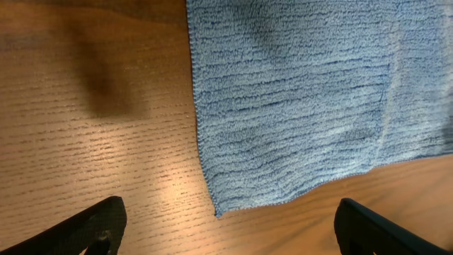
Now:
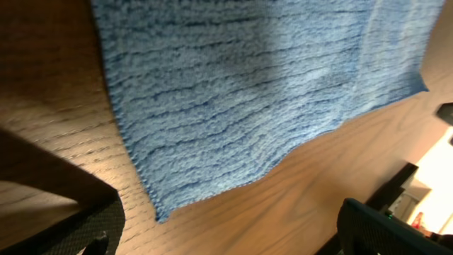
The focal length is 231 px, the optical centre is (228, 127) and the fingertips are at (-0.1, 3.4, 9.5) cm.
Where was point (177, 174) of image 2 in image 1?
[229, 190]
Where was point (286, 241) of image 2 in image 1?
out of view
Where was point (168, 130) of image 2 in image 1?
[225, 164]
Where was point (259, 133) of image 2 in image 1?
[287, 170]
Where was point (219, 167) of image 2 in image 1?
[255, 189]
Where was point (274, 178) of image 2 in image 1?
[307, 205]
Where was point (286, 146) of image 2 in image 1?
[313, 181]
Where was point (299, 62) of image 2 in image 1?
[321, 123]
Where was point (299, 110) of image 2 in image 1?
[324, 156]
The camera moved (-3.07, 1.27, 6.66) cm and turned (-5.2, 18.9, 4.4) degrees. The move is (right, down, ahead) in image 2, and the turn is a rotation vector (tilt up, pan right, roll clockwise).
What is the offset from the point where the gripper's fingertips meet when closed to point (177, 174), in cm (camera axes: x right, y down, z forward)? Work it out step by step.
Match in image 1: (229, 190)
Lens distortion: small
Without the rotation = (229, 190) rotated by (5.2, -18.9, -4.4) degrees = (155, 173)
Shift in x = 155 − 177 = -22 px
Pixels from centre = 155 − 228 = -73 px
Depth = (focal length × move right − pixels from centre × move ahead) / shift = (231 × (-3.07) − (-73) × 6.66) / (-22) = (-709.17 − (-486.18)) / (-22) = -222.99 / (-22) = 10.1 cm
Right of the camera = (x − centre x) × depth / focal length = (177 − 228) × 10.1 / 231 = -2.2 cm
Down from the camera = (y − centre y) × depth / focal length = (174 − 127) × 10.1 / 231 = 2.1 cm
From the fingertips = (right, down, depth) − fingertips = (-2.2, 2.1, 10.1) − (-0.1, 3.4, 9.5) = (-2.1, -1.3, 0.6) cm
If I closed now, would that point be between the fingertips? maybe
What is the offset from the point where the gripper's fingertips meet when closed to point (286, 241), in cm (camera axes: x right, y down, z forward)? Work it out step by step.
Match in image 1: out of view, so can't triangulate
Estimated depth ≈ 24.7 cm
Right of the camera = (x − centre x) × depth / focal length = (286 − 228) × 24.7 / 231 = 6.2 cm
Down from the camera = (y − centre y) × depth / focal length = (241 − 127) × 24.7 / 231 = 12.2 cm
From the fingertips = (right, down, depth) − fingertips = (6.2, 12.2, 24.7) − (-0.1, 3.4, 9.5) = (6.3, 8.8, 15.2) cm
If I closed now, would that point be between the fingertips? no
